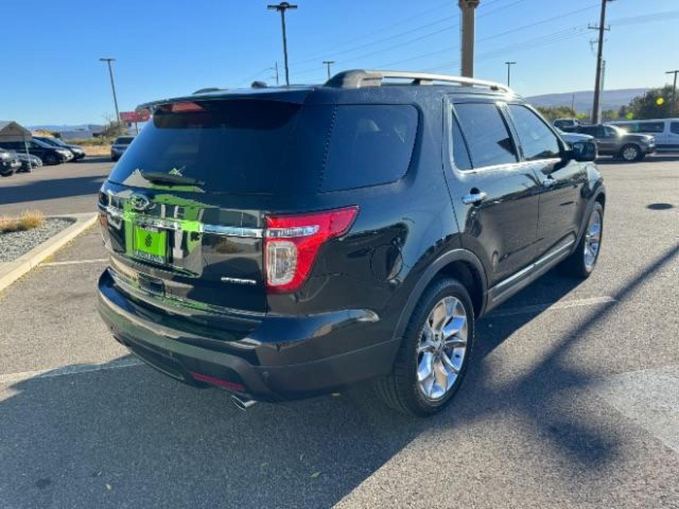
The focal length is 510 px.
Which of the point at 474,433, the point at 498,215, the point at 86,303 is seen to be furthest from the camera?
the point at 86,303

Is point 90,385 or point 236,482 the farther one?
point 90,385

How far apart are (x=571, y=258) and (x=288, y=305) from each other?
3890 mm

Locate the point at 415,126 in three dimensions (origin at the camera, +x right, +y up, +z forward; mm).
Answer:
(414, 699, 2775)

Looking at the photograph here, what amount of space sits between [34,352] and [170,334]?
214cm

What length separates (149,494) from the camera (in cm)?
240

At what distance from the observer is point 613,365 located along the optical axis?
11.4 feet

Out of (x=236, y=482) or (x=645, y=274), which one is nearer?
(x=236, y=482)

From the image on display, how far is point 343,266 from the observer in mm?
2283

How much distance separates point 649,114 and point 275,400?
5568cm

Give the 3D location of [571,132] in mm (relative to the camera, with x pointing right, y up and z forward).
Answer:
(10622, 5597, 23234)

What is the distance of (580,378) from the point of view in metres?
3.30

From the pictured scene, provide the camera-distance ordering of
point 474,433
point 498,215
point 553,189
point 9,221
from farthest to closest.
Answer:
point 9,221
point 553,189
point 498,215
point 474,433

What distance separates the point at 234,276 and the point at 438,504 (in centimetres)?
138

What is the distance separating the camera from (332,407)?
3070 mm

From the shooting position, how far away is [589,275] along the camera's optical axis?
17.5 ft

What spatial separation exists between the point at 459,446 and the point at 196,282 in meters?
1.61

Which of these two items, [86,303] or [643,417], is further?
[86,303]

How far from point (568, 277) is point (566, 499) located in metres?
3.42

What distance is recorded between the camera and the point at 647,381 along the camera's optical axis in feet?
10.6

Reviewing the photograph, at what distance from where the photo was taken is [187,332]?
242cm

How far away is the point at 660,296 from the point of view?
4.67m

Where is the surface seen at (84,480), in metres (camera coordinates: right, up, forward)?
(-1.25, -1.11, 2.49)
